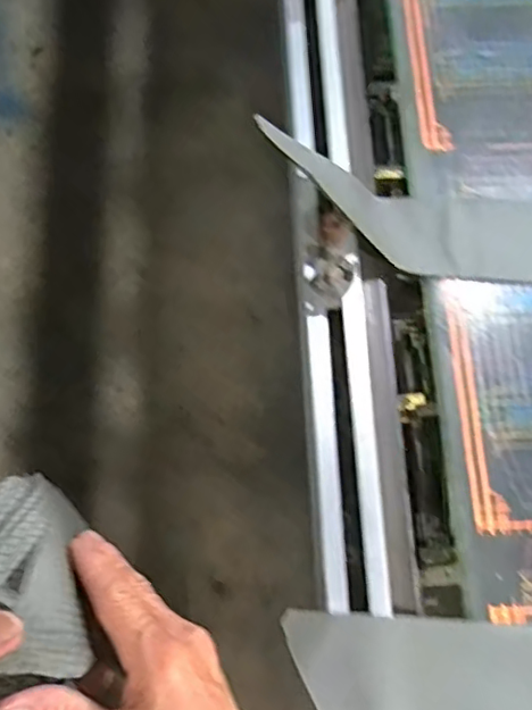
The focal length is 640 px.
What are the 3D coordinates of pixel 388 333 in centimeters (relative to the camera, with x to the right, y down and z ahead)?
(11.2, -1.8, 60.8)

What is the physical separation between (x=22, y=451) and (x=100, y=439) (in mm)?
162

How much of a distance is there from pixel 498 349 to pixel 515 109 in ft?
0.875

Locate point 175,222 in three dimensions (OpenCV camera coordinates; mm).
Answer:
(-199, -282, 1426)

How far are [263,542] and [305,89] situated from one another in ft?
2.656

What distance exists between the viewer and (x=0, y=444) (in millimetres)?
1248

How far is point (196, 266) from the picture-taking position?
1385mm

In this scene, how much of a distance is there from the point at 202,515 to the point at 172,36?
1.179m

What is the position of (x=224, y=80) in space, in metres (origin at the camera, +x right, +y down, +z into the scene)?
(-0.108, -0.677, 1.695)

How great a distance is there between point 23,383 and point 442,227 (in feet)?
3.122

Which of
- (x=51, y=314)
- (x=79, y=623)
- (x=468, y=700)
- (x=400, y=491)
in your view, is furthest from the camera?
(x=51, y=314)

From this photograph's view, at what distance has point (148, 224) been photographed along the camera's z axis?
1414 mm

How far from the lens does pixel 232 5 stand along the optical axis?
1.641 metres

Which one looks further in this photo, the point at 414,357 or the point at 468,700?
the point at 414,357

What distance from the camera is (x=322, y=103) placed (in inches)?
26.08

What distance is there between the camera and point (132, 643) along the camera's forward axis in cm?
27.4

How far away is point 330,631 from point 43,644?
0.778 feet

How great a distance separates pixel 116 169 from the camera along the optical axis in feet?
4.749

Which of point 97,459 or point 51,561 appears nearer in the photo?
point 51,561

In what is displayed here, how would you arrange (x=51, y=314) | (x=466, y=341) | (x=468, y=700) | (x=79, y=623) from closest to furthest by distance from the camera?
(x=79, y=623) → (x=468, y=700) → (x=466, y=341) → (x=51, y=314)

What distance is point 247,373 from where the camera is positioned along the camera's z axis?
1.279m

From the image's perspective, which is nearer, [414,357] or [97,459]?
[414,357]

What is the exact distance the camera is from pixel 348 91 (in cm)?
68.1
